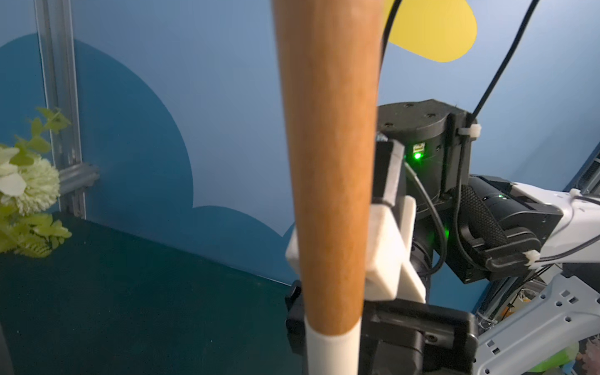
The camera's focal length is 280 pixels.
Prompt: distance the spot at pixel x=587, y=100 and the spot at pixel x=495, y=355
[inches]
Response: 19in

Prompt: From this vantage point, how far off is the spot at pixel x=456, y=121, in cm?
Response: 18cm

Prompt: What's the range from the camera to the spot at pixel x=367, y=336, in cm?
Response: 14cm

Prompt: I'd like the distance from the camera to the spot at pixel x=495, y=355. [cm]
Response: 33cm

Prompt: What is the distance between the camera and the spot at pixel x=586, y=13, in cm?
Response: 45cm

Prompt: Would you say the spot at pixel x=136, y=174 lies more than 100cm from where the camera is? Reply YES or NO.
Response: NO

